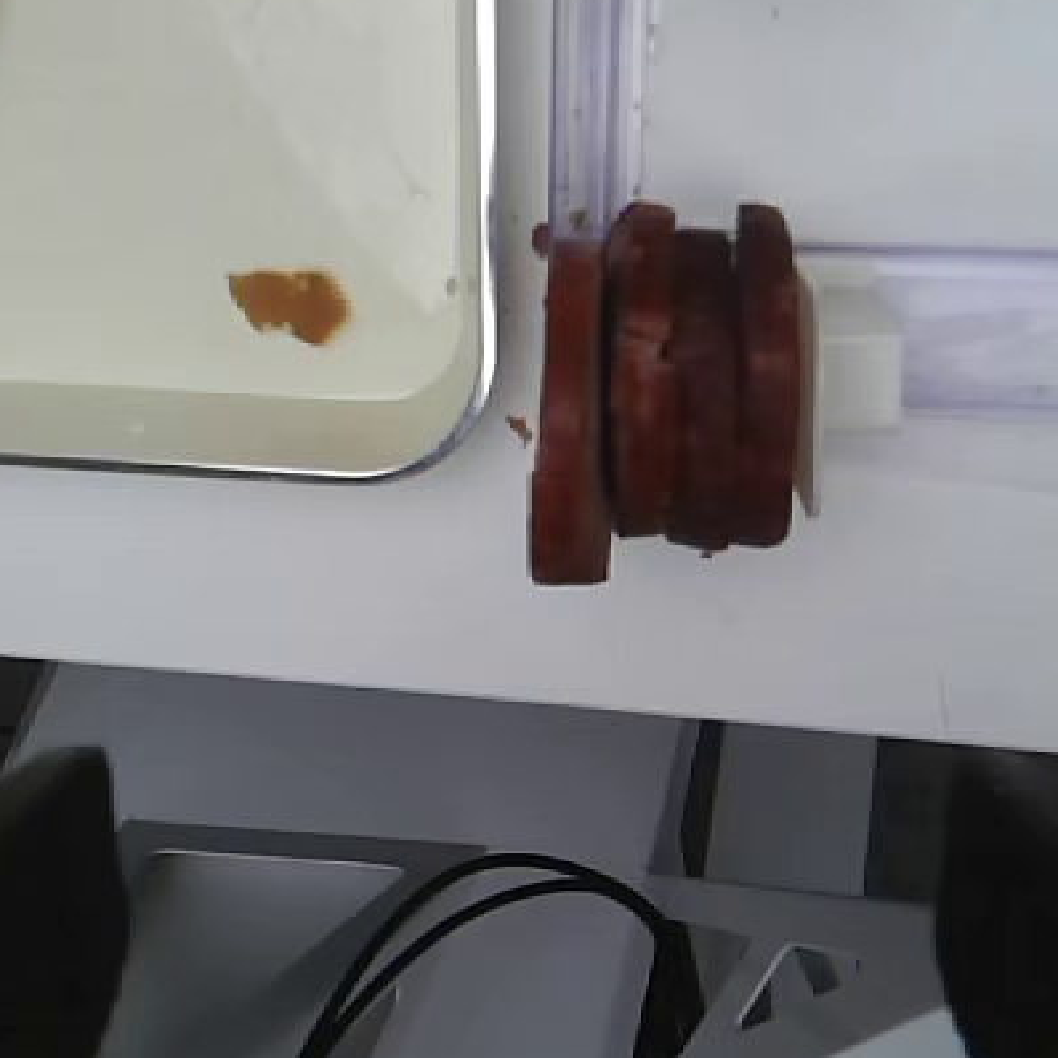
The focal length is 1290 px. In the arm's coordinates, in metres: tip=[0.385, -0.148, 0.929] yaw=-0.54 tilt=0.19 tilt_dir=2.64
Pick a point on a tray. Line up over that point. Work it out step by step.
Tray: pixel (211, 89)
Spot straight below the gripper: (646, 458)
Offset right in the image: about -0.095 m
Offset up in the image: about 0.051 m
Image right, in the arm's axes = (cos(yaw), sin(yaw)) = (cos(-0.54), sin(-0.54)) = (0.858, -0.514)
Image up, in the arm's axes = (-sin(yaw), cos(yaw)) = (0.514, 0.858)
Move = offset right * image right + offset up * image up = -0.095 * (0.858, -0.514) + 0.051 * (0.514, 0.858) = (-0.055, 0.093) m
Goal = tip + move = (0.385, -0.148) + (-0.055, 0.093) = (0.330, -0.055) m
Length of the move = sqrt((-0.055)^2 + 0.093^2) = 0.108 m
Lined up already (within 0.02 m)? 0.108 >= 0.02, so no
